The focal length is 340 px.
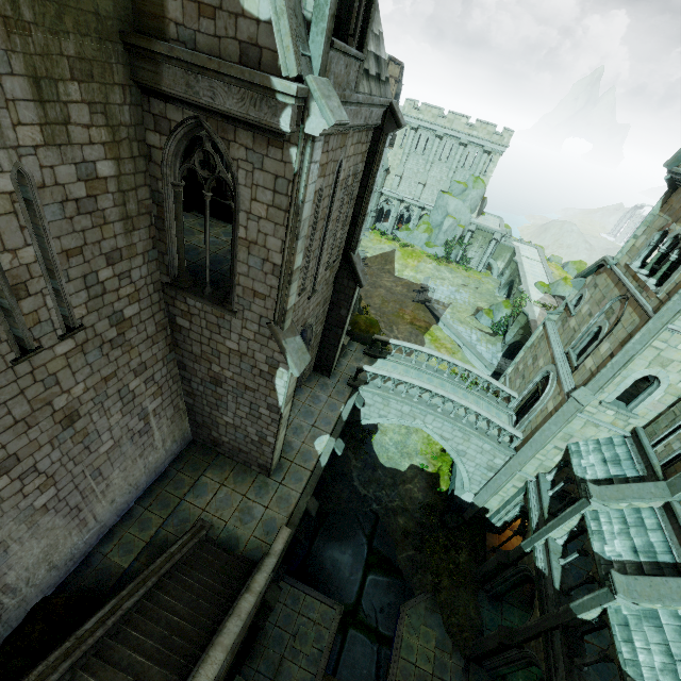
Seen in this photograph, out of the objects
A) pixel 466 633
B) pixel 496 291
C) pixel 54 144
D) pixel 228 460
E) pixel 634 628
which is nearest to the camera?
pixel 54 144

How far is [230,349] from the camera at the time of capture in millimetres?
10523

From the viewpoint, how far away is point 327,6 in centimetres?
591

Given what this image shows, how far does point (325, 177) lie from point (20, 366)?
837 centimetres

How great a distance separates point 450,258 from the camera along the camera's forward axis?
48.9 m

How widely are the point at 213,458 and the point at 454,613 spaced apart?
1423cm

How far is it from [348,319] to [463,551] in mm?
14731

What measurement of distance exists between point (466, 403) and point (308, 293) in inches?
398

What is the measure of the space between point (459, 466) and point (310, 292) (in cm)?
1369

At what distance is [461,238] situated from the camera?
4856cm

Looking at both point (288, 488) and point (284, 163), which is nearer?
point (284, 163)

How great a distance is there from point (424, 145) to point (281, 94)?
45745 mm

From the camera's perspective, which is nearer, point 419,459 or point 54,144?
point 54,144

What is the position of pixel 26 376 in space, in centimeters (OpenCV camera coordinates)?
(-669, 76, 725)

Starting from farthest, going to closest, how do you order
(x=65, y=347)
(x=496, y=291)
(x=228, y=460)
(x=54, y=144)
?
(x=496, y=291)
(x=228, y=460)
(x=65, y=347)
(x=54, y=144)

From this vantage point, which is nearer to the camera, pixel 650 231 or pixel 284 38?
pixel 284 38

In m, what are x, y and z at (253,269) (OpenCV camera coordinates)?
(-2.20, -1.80, 8.65)

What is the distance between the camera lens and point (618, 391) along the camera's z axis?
13.7 metres

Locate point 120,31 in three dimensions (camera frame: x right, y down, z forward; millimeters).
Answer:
(-4084, -5745, 6328)

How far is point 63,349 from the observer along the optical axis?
25.7 ft

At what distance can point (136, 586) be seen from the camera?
8.76m

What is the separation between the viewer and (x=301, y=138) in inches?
261

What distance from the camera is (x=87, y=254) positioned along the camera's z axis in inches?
296
